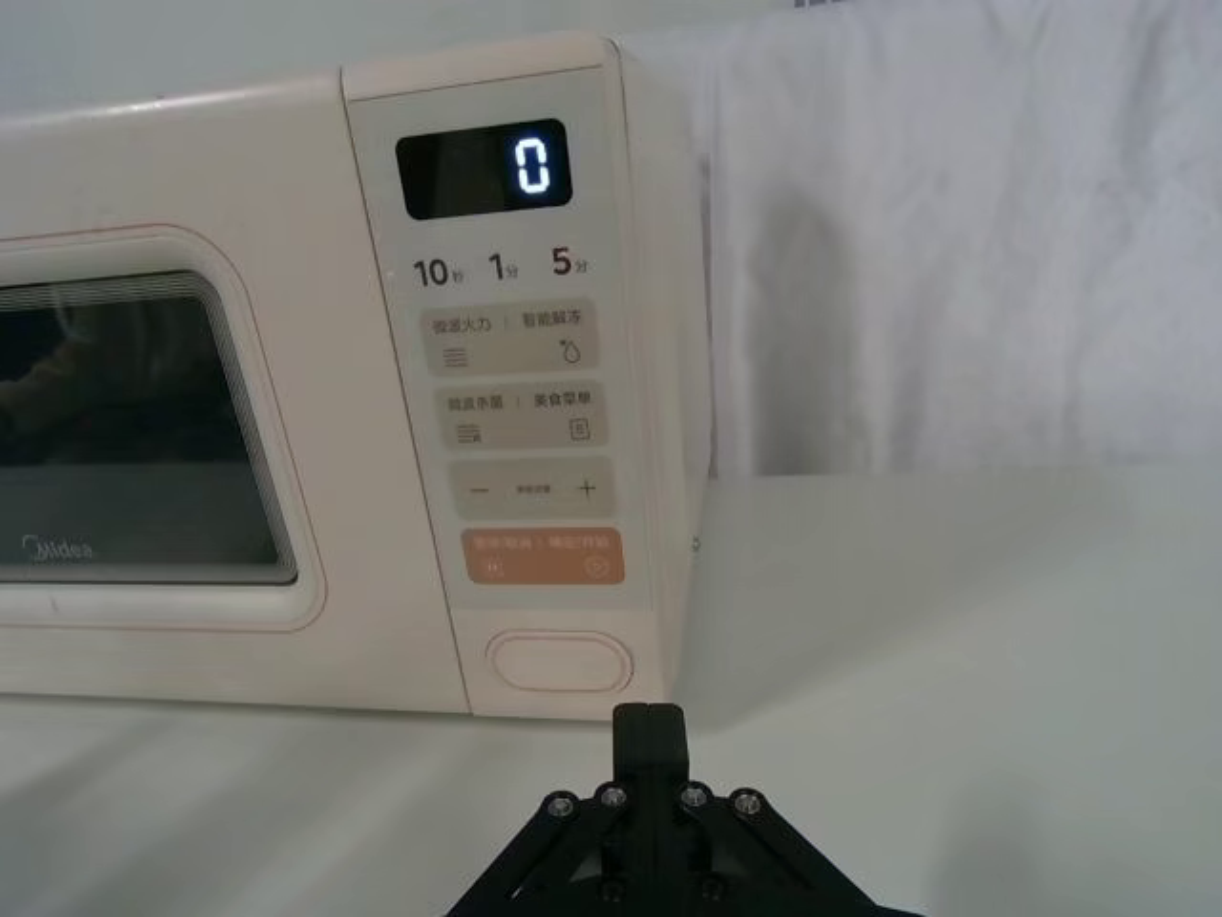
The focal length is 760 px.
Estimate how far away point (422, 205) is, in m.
0.229
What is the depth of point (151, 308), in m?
0.265
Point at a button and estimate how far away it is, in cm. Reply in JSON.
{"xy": [537, 660], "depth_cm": 29.0}
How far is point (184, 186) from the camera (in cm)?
24.1
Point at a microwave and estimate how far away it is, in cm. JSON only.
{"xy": [354, 335], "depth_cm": 25.0}
